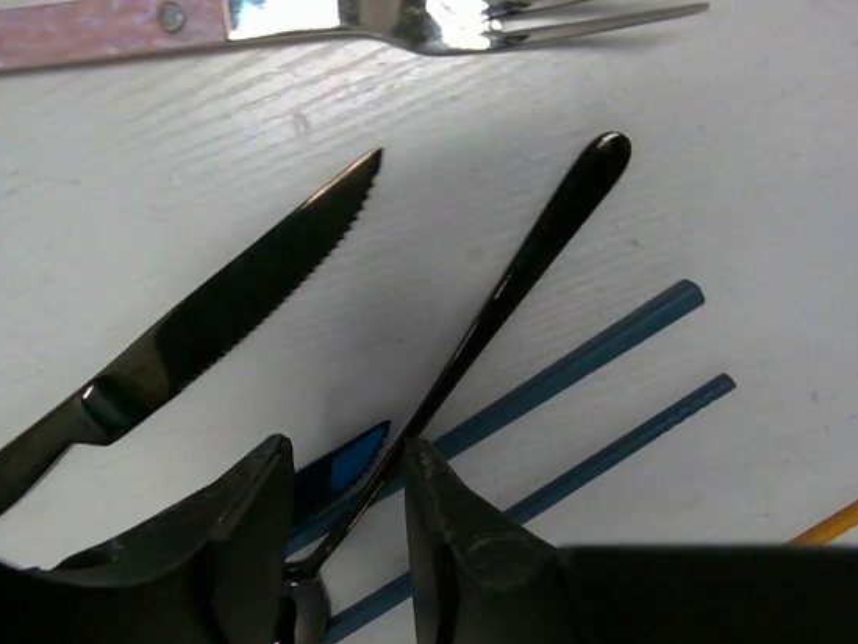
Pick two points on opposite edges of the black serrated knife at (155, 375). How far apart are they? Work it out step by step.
True size ~ 1.9 cm
Edge pixels: (131, 345), (173, 397)
Apparent size = sqrt((173 - 131)**2 + (397 - 345)**2) = 67 px
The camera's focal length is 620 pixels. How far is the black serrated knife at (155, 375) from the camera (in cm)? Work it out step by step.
Distance = focal length * true size / apparent size = 620 * 1.9 / 67 = 17.6 cm
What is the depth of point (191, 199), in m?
0.161
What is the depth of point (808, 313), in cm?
16.1
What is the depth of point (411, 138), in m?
0.152
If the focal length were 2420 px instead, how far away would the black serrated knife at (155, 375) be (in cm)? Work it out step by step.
Distance = focal length * true size / apparent size = 2420 * 1.9 / 67 = 68.6 cm
